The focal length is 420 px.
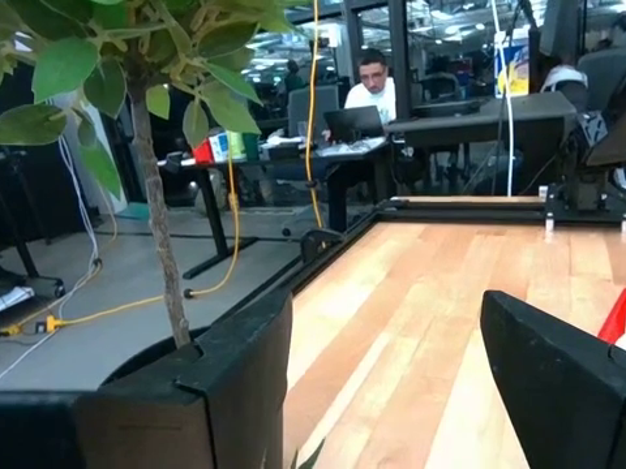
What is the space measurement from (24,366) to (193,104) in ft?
8.137

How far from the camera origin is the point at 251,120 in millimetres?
257

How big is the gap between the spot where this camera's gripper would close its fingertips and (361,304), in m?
0.421

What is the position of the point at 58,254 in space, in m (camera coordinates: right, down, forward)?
(-2.170, 0.175, 3.796)

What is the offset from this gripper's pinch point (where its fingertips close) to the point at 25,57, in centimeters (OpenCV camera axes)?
(-13.2, -8.9, 6.8)

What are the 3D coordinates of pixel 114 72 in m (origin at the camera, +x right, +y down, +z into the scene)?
(-0.079, -0.065, 0.176)

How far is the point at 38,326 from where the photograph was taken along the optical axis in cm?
261.3

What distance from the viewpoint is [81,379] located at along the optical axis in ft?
6.628

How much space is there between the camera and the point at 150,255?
11.711ft

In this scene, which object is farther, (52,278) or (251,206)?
(251,206)

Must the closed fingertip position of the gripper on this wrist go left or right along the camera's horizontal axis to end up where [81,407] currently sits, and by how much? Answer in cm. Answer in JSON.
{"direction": "left", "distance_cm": 4.2}

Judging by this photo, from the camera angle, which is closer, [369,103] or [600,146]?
[600,146]

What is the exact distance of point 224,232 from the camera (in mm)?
3415

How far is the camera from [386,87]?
233.9 centimetres

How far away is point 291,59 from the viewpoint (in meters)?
3.602

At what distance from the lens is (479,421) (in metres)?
0.317

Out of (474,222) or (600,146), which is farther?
(474,222)

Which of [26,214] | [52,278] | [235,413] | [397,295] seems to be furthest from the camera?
[26,214]

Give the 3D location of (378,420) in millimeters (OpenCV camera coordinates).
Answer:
(54, 151, 337)

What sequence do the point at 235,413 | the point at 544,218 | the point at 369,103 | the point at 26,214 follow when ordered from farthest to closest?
1. the point at 26,214
2. the point at 369,103
3. the point at 544,218
4. the point at 235,413

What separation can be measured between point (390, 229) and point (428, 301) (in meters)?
0.273

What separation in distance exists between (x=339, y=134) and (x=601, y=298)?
2.163 metres

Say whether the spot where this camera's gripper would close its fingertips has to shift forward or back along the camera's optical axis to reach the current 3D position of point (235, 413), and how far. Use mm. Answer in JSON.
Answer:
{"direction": "back", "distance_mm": 35}

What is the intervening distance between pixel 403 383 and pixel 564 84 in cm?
114.3

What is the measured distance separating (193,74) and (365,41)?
3.600 meters

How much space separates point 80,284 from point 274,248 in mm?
1401

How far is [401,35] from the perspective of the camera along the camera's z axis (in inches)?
43.40
